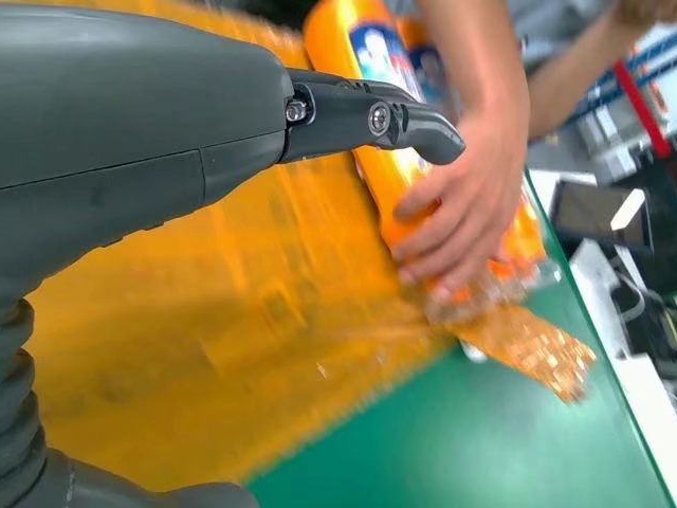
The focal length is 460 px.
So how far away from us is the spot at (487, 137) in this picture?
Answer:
Somewhere near 36.0 centimetres.
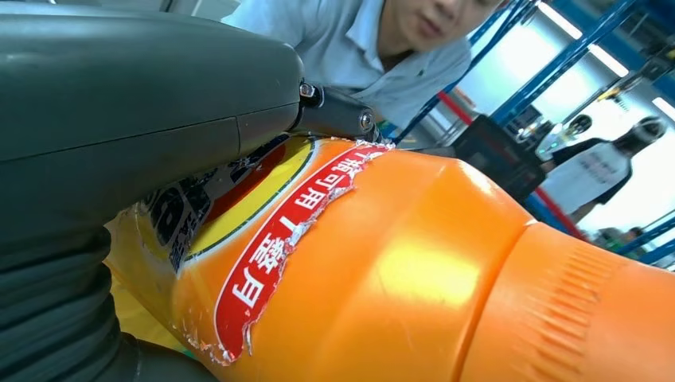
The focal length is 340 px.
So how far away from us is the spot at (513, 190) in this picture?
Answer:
Somewhere near 174.1 centimetres.
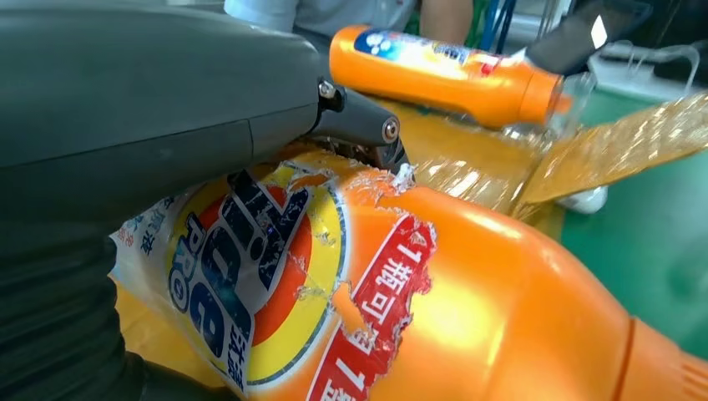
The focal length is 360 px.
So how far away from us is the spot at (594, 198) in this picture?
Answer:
Somewhere near 27.0 centimetres.
